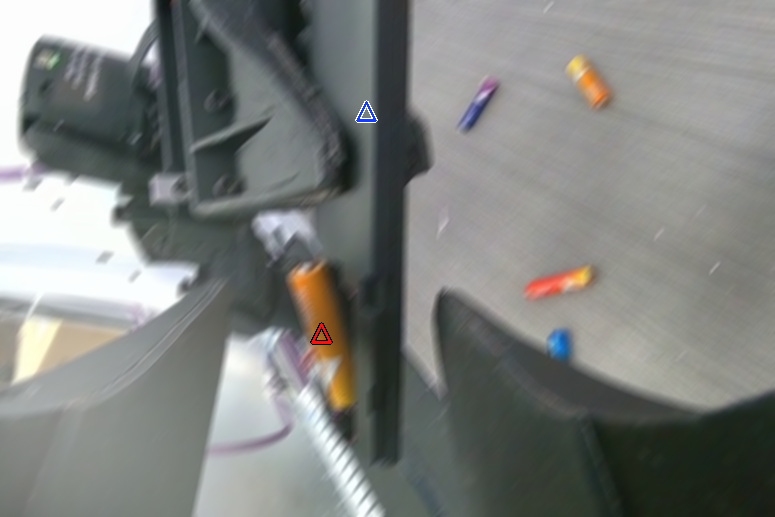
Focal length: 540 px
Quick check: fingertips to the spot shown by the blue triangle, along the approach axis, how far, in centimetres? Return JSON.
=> {"answer_cm": 1.2}
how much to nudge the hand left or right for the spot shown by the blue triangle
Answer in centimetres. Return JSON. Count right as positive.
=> {"right_cm": 0.8}
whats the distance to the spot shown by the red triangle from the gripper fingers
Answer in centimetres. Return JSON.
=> {"answer_cm": 1.1}
